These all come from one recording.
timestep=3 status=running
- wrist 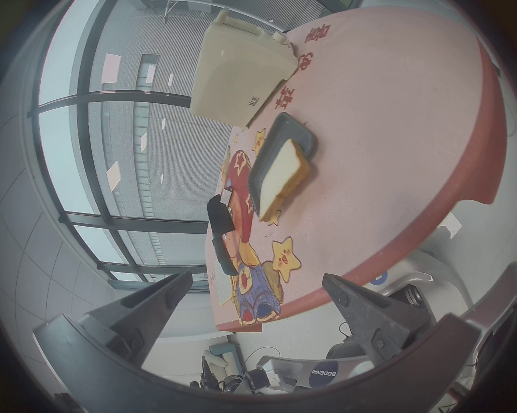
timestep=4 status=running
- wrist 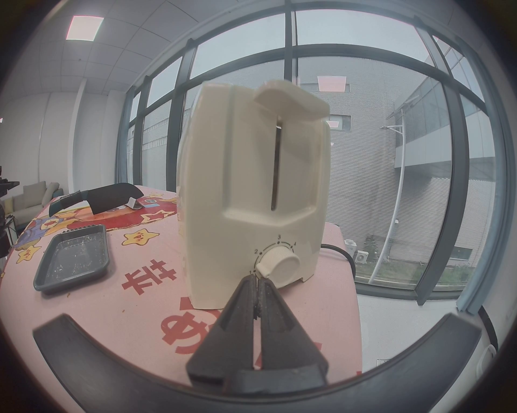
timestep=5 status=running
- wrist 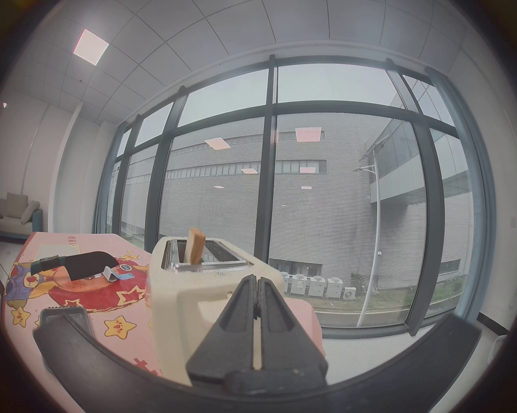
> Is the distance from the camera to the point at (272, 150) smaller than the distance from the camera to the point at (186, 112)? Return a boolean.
true
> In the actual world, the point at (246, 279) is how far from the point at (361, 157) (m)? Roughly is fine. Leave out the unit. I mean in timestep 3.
0.32
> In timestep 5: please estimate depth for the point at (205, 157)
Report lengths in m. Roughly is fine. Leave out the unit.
1.39
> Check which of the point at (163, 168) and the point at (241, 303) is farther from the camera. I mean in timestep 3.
point at (163, 168)
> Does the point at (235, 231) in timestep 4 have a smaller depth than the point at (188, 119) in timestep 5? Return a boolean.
true
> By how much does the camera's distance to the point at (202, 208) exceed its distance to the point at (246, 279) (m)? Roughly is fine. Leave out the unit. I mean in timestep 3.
1.38
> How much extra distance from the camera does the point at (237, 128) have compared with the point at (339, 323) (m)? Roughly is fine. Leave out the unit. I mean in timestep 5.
0.47
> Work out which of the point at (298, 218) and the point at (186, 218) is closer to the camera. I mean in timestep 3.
point at (298, 218)
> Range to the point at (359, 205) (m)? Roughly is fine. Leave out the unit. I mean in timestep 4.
0.86
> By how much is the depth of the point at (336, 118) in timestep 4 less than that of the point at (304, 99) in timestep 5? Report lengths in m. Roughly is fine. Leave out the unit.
0.24
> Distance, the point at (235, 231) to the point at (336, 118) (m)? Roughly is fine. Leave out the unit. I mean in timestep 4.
1.13
